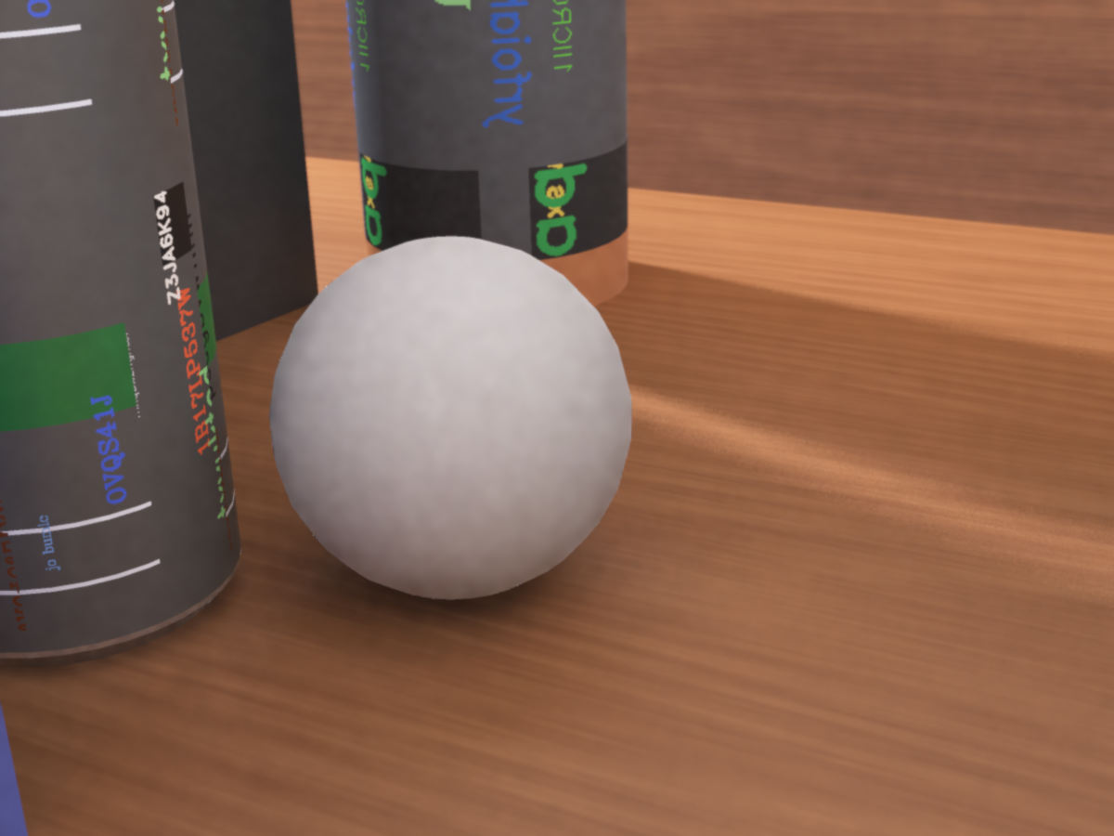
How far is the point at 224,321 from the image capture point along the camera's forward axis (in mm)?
356

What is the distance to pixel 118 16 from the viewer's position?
0.634 feet

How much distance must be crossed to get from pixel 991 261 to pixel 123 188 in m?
0.267

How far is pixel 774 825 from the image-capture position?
18.2cm

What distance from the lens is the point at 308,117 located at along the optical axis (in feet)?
2.412

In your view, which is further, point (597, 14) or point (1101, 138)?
point (1101, 138)

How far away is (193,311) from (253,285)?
0.148m

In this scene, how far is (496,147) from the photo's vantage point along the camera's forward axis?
34.6 cm

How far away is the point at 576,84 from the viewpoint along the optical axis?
13.72 inches

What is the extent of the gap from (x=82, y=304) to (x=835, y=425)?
15.7cm

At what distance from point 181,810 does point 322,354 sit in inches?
2.58

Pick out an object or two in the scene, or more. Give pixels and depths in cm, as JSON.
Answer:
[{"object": "ball", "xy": [450, 418], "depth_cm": 20.4}]

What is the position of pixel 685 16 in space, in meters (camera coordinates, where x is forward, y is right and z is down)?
(0.623, 0.055, -0.171)

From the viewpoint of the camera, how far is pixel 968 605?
230 millimetres

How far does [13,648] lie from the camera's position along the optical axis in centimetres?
21.5

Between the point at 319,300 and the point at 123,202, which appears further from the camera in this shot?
the point at 319,300

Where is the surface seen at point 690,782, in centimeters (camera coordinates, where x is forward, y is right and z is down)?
(19.0, 1.7, 4.7)

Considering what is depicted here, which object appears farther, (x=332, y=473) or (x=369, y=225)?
(x=369, y=225)
